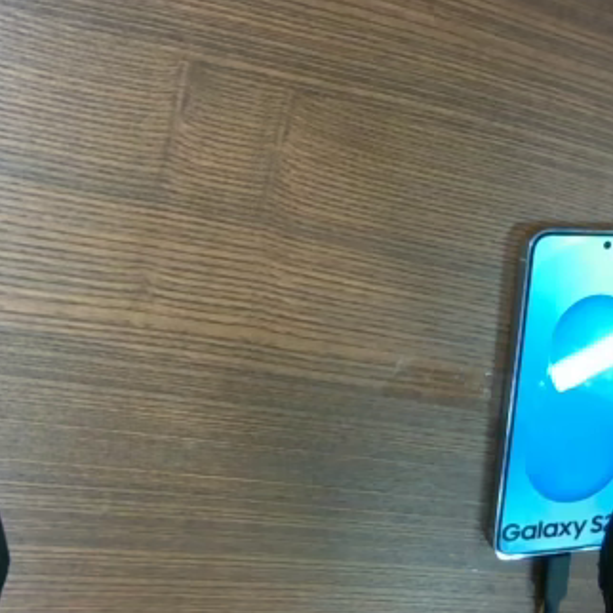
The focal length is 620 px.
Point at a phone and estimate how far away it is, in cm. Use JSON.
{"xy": [602, 273], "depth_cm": 25.1}
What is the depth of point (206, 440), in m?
0.238
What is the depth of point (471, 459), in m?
0.267
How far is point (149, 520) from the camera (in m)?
0.240
